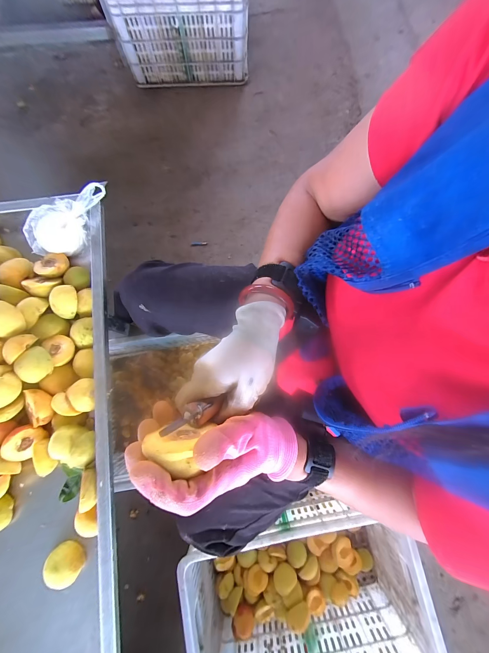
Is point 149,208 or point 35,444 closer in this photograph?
point 35,444

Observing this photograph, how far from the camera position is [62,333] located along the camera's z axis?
0.475m

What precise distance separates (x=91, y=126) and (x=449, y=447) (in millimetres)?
1736

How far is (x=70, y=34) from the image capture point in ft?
3.926

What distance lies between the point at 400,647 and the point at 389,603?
97 mm

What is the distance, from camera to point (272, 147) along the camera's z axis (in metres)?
1.020

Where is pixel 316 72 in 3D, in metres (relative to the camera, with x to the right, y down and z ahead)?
(0.348, -1.231, 1.167)

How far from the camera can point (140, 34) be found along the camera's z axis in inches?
41.54

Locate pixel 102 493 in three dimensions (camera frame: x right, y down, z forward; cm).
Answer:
(-23.9, 28.2, 40.5)

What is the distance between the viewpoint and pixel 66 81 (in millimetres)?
1225

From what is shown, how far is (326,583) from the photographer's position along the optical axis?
71.8 cm

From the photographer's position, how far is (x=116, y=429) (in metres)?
0.841

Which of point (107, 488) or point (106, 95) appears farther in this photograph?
point (106, 95)

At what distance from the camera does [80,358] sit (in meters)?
0.460

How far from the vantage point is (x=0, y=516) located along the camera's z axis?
0.428 meters

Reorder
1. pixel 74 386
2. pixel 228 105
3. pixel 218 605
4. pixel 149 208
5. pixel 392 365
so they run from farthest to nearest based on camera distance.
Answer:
1. pixel 228 105
2. pixel 149 208
3. pixel 218 605
4. pixel 74 386
5. pixel 392 365

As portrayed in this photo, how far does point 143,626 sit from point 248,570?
0.341 meters

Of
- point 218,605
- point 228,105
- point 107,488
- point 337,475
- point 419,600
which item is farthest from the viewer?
point 228,105

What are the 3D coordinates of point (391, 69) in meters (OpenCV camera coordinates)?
(0.683, -1.194, 1.119)

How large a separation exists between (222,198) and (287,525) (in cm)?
108.7

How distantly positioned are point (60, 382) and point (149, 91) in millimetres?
1491

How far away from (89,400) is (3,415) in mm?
140

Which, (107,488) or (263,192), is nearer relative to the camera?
(107,488)
